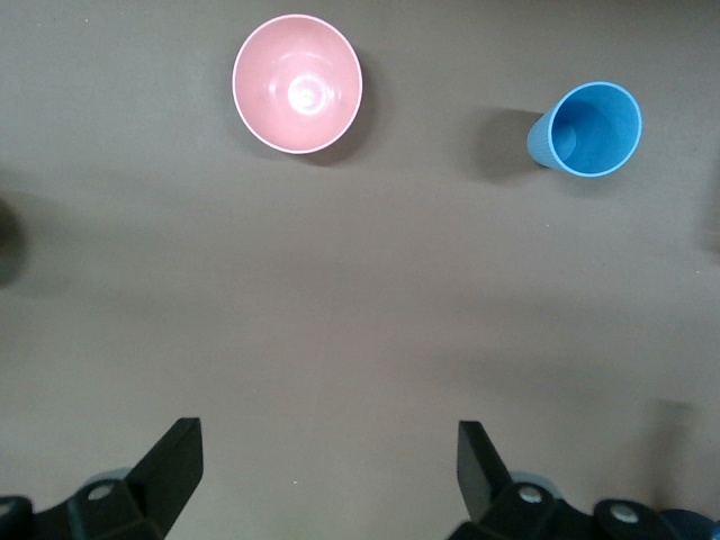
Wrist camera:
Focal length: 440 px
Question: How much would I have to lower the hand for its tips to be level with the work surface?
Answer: 37.7 cm

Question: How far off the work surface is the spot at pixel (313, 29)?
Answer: 4.2 cm

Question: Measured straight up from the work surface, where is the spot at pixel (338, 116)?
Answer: 2.7 cm

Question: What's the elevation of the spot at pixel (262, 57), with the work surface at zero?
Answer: 3.6 cm

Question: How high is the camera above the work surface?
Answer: 52.5 cm

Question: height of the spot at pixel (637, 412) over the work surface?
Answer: 0.0 cm

